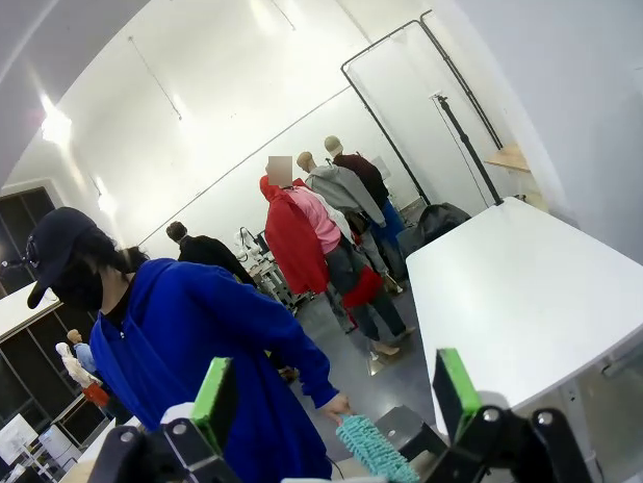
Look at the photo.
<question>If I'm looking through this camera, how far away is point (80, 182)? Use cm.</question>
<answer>516.4 cm</answer>
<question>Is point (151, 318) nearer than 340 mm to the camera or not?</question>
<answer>no</answer>
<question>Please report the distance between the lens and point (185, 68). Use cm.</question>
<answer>444.7 cm</answer>
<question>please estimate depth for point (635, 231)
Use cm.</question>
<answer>113.3 cm</answer>
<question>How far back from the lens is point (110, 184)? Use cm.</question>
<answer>511.8 cm</answer>
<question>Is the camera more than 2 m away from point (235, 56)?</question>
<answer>yes</answer>
